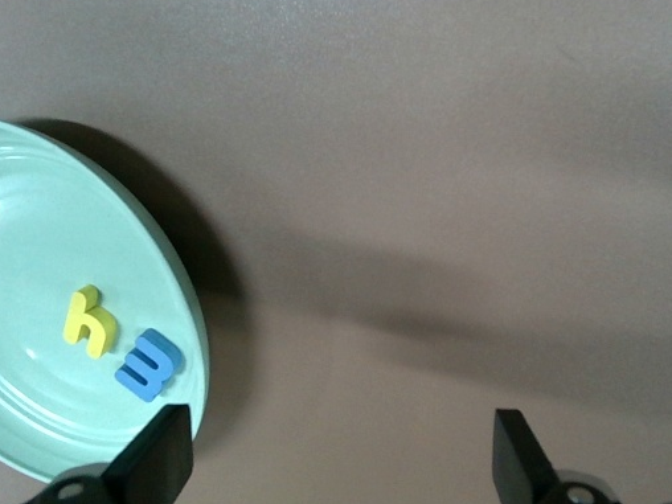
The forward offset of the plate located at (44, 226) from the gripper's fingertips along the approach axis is 9.2 centimeters.
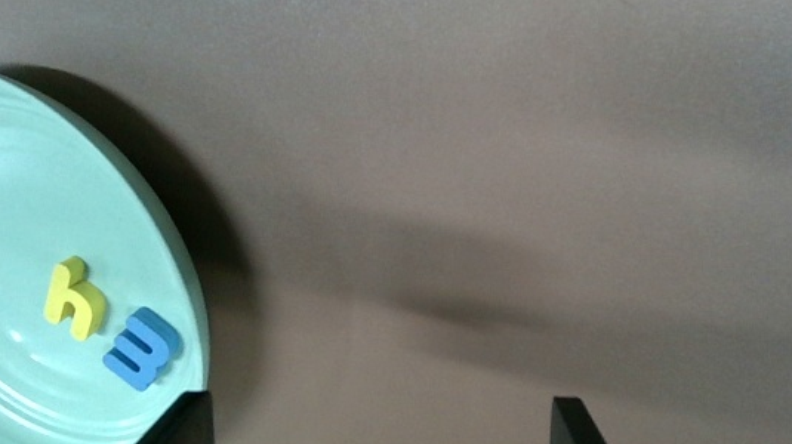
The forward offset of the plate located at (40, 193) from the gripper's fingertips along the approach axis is 8.4 centimeters.
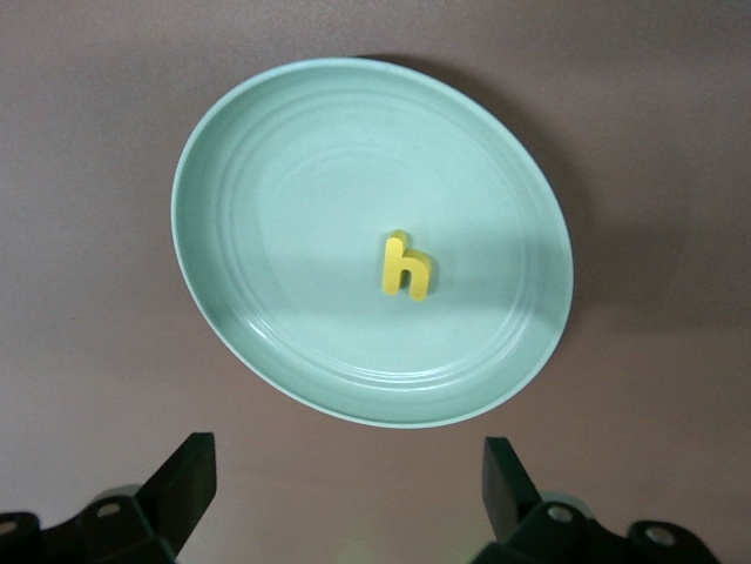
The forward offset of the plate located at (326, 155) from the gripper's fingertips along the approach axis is 6.4 centimeters.
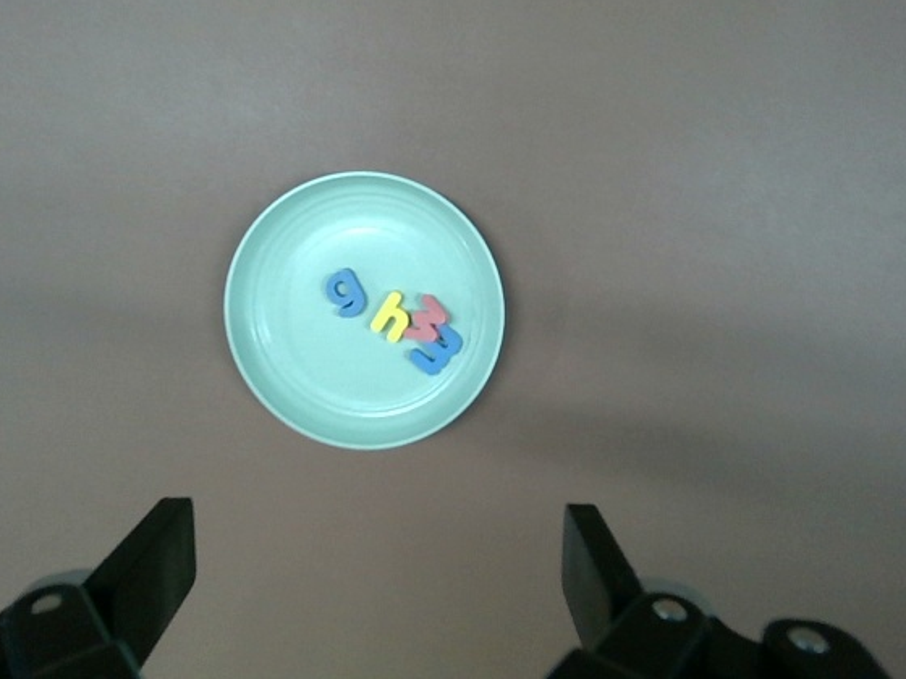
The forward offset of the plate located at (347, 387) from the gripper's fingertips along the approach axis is 31.1 centimeters.
